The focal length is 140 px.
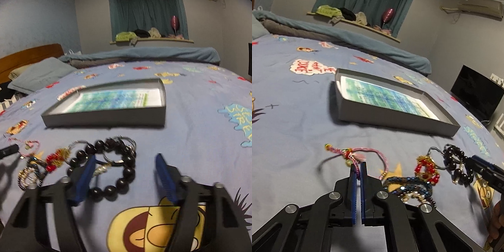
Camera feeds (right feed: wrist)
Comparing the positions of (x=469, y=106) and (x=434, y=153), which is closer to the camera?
(x=434, y=153)

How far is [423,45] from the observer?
2.293 m

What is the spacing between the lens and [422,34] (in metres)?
2.145

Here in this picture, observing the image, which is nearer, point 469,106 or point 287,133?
point 287,133

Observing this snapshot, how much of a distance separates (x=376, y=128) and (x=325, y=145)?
0.312ft

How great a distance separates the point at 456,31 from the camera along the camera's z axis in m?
1.761

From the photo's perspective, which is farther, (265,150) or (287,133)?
(287,133)

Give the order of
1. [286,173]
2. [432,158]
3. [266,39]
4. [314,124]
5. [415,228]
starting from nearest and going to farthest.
1. [415,228]
2. [286,173]
3. [314,124]
4. [432,158]
5. [266,39]

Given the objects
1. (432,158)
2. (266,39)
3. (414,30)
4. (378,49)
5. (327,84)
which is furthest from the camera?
(414,30)

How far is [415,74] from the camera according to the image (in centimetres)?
110.9

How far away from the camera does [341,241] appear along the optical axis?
0.083 metres

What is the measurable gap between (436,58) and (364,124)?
2.643 metres

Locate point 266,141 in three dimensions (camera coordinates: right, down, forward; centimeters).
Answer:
(-11.8, 1.5, 11.5)

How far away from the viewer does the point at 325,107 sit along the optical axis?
0.221 meters

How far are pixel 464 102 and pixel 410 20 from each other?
66.06 inches

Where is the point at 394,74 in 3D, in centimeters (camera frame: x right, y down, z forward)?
(8.9, -27.2, 70.8)

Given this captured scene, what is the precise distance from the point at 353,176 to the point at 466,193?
0.684 ft

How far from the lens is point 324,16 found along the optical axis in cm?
157.6

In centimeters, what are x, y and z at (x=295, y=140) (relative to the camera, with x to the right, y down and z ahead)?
(-9.3, 1.6, 13.9)

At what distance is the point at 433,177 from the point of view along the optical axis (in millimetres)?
180

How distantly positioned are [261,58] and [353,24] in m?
2.097

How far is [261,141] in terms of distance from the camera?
111mm

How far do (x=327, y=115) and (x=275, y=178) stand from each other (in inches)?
5.24
